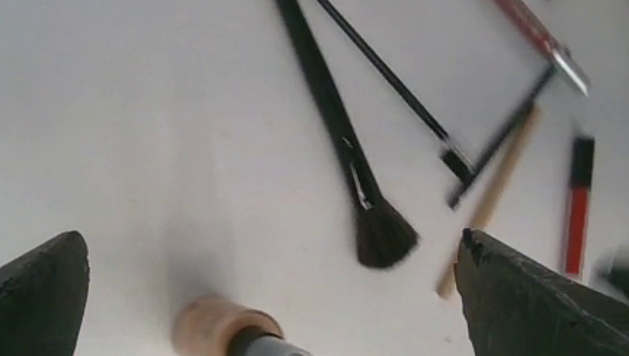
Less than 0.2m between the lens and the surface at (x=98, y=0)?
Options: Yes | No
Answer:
No
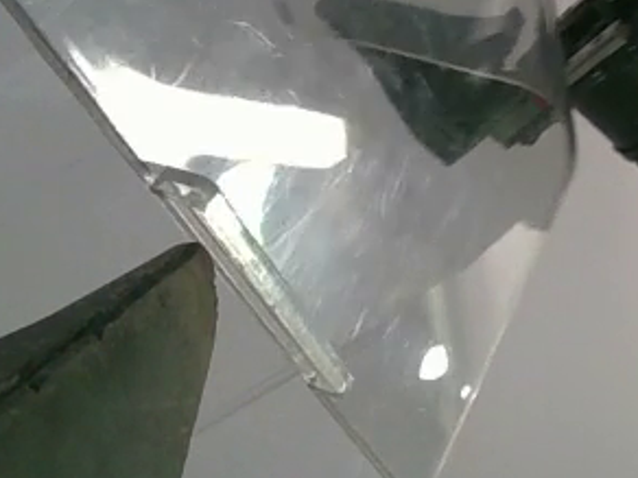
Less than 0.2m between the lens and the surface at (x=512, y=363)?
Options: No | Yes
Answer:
No
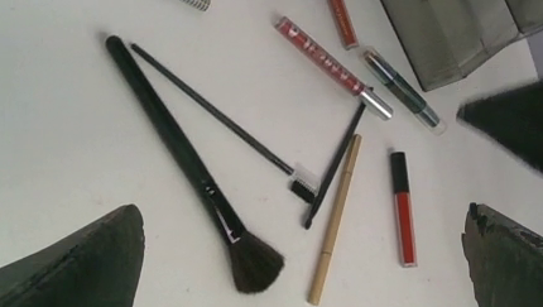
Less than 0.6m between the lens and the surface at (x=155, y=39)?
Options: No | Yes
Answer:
Yes
